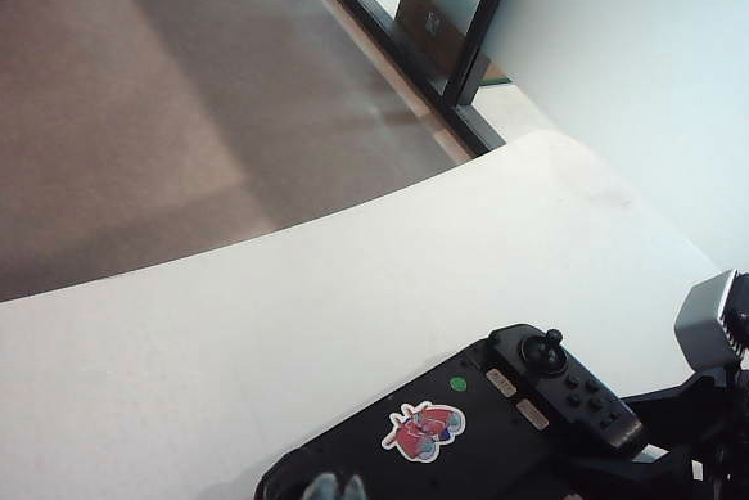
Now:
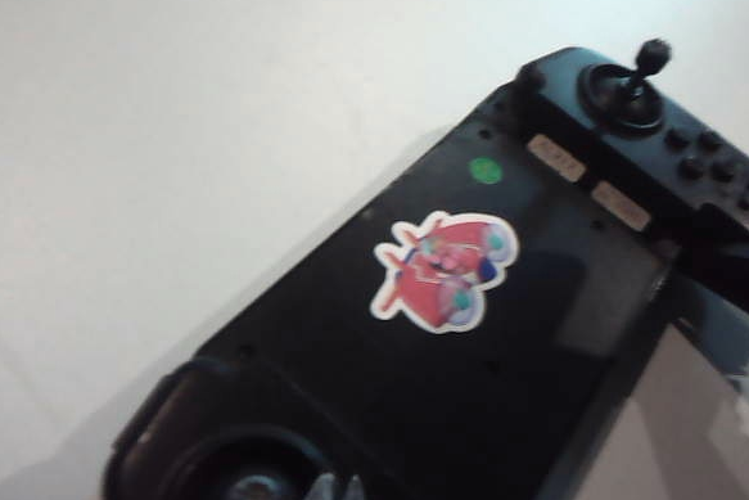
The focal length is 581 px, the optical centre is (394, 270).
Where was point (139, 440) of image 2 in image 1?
[273, 474]
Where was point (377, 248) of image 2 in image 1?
[391, 415]
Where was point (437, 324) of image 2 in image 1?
[412, 456]
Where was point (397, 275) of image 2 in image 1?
[398, 429]
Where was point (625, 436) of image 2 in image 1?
out of view
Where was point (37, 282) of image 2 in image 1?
[240, 405]
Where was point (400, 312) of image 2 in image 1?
[395, 447]
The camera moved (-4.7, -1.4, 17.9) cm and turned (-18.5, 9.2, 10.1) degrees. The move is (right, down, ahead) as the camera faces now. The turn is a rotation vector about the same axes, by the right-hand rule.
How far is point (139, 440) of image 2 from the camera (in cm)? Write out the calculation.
Match in image 1: (273, 474)
Lens distortion: small
Without the rotation = (273, 474) rotated by (18.5, -9.2, -10.1) degrees = (204, 309)
Disparity in y = 309 − 440 = -131 px
Pixels from centre = 309 − 270 = 39 px
Depth = (focal length × move down − pixels from centre × move ahead) / disparity = (581 × (-1.4) − 39 × 17.9) / (-131) = (-813.4 − 698.1) / (-131) = -1511.5 / (-131) = 11.5 cm
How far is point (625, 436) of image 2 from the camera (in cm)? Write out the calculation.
Match in image 1: out of view, so can't triangulate
Depth ≈ 18.7 cm
